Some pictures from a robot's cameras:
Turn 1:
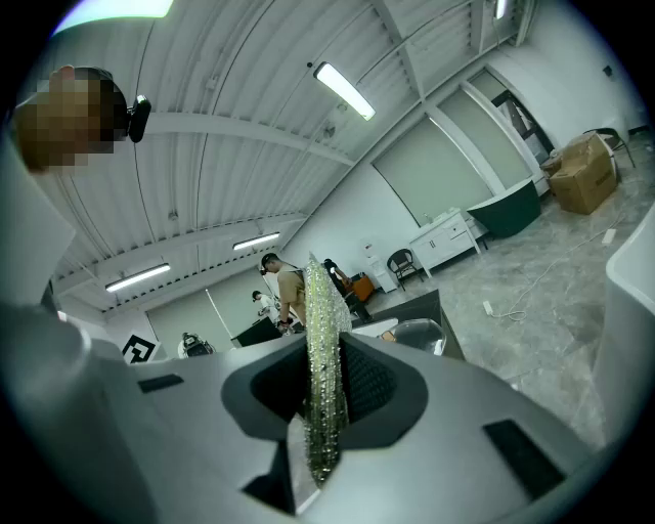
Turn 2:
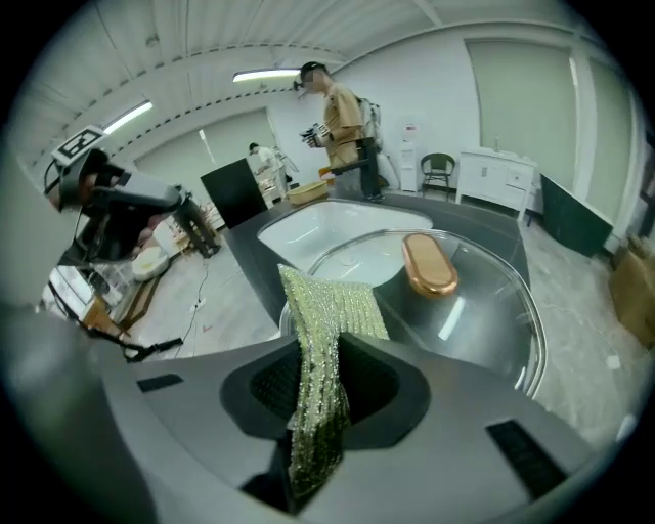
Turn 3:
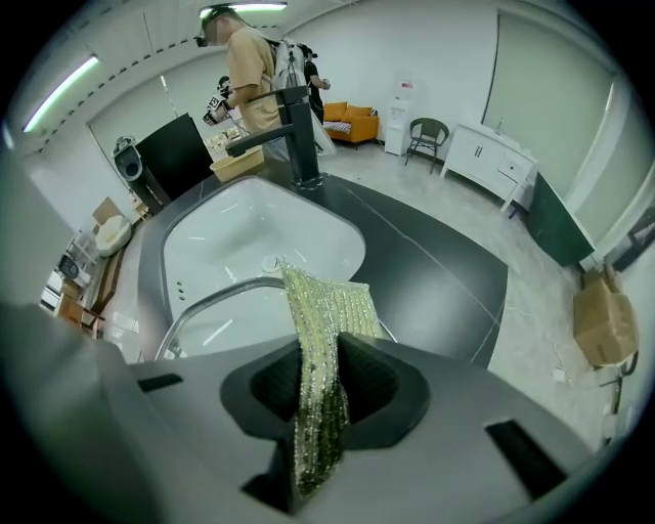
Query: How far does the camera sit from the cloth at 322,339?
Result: 0.09 m
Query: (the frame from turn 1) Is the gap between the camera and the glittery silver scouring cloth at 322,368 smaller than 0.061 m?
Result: nope
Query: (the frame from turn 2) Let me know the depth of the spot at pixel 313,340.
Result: 0.09 m
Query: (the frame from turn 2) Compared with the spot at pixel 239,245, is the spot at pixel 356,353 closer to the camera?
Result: yep
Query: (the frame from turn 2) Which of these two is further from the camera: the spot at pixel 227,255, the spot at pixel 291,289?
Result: the spot at pixel 227,255
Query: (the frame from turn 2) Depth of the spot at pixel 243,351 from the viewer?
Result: 0.07 m
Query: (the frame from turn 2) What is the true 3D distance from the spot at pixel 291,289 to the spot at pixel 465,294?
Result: 0.21 m
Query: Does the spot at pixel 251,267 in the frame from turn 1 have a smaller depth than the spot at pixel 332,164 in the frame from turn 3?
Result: nope
